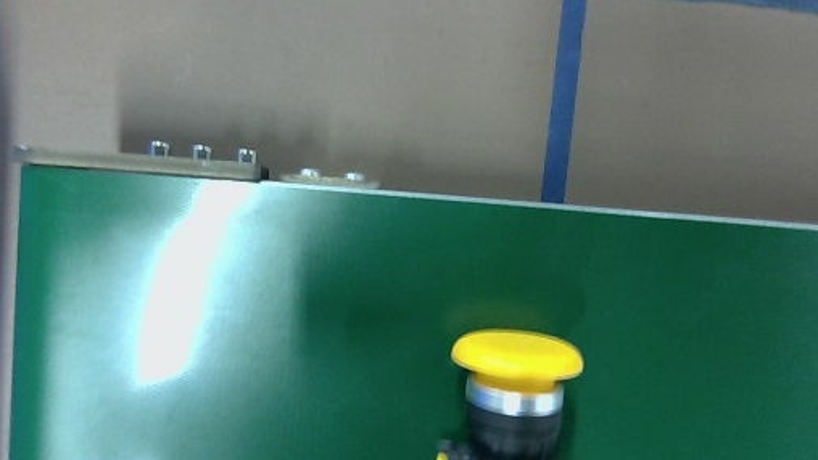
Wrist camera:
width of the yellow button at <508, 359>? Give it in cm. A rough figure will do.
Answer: 2 cm.
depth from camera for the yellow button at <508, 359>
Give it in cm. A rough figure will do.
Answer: 24 cm.
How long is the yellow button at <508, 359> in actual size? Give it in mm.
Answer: 41 mm.
